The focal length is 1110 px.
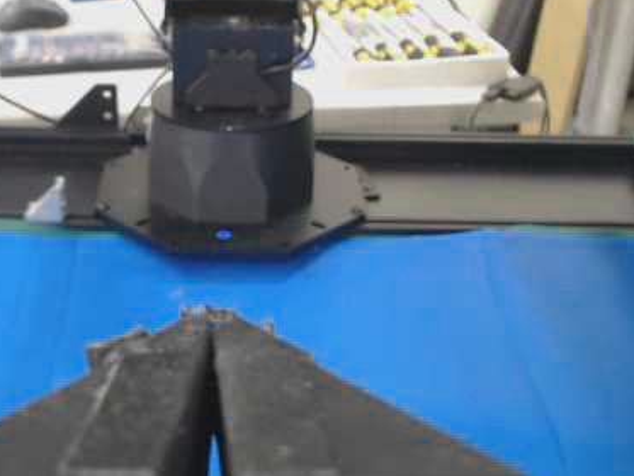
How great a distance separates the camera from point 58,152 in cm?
94.2

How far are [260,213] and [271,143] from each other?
0.178 ft

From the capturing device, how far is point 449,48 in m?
1.323

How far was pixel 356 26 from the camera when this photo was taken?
1379mm

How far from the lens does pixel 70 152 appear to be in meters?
0.942

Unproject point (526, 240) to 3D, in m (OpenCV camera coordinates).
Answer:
(0.158, 0.002, 0.857)

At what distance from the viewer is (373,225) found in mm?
861

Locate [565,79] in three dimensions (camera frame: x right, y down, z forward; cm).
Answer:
(66.1, -42.4, 304.9)

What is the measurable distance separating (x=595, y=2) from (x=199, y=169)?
2328 millimetres

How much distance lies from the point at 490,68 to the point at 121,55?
42.5 cm

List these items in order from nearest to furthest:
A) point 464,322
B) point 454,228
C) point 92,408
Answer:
point 92,408 → point 464,322 → point 454,228

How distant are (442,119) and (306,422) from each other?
1.177m

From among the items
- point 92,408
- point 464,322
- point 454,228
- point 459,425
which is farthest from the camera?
point 454,228

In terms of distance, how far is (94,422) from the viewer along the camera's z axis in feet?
0.312

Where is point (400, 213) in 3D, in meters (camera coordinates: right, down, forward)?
(0.066, -0.019, 0.891)

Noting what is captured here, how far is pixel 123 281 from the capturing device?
30.01 inches

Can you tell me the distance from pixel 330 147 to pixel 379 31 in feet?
1.401

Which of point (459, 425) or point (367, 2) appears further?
point (367, 2)

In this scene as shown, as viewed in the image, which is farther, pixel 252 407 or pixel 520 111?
pixel 520 111

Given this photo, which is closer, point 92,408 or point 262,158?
point 92,408

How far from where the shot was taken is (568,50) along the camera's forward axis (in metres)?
3.023

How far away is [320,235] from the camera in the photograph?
2.662ft

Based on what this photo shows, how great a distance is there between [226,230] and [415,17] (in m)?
0.702
